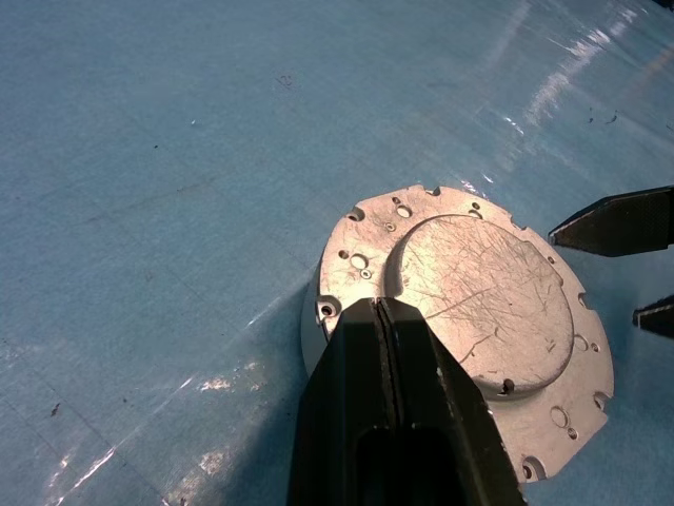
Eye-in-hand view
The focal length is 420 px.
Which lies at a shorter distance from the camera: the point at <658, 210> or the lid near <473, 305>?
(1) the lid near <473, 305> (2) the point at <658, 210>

(1) the lid near <473, 305>

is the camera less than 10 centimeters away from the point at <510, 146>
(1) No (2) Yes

(1) No

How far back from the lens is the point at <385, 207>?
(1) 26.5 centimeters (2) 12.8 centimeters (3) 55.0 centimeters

(2) 12.8 centimeters

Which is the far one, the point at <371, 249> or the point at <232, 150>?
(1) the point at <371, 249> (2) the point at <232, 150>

(2) the point at <232, 150>

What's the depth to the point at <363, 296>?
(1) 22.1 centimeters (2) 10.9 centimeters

(2) 10.9 centimeters

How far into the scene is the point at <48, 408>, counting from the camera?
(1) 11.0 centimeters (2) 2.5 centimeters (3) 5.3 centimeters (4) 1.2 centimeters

(1) 11.0 centimeters

